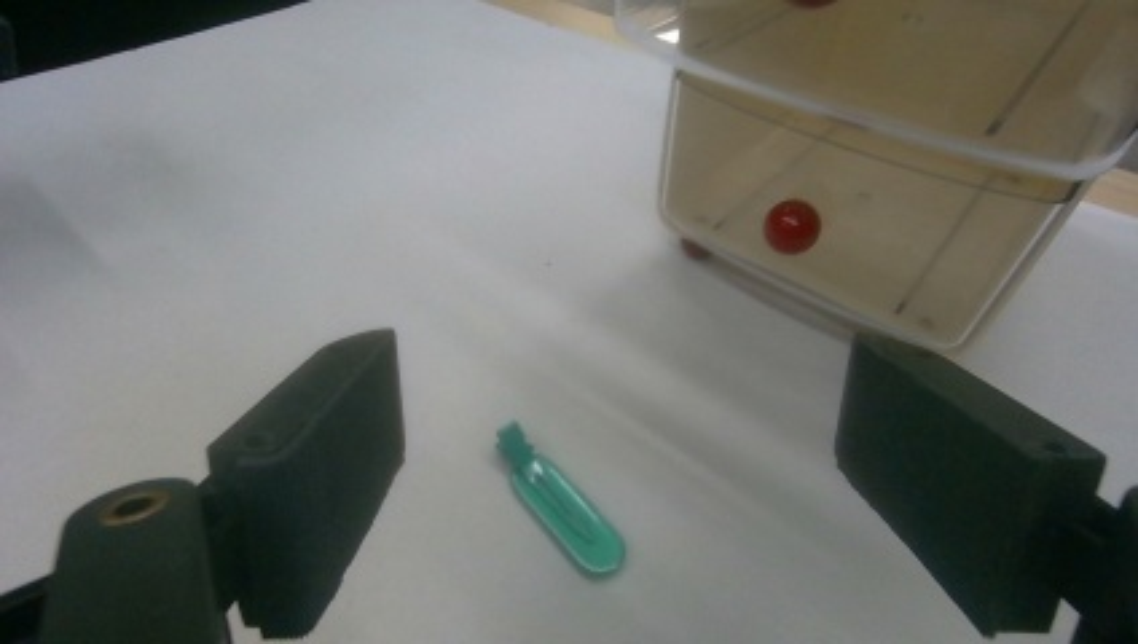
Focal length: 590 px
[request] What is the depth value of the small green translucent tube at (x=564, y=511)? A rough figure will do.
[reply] 18 centimetres
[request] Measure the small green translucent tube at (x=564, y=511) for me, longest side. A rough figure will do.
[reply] 5 centimetres
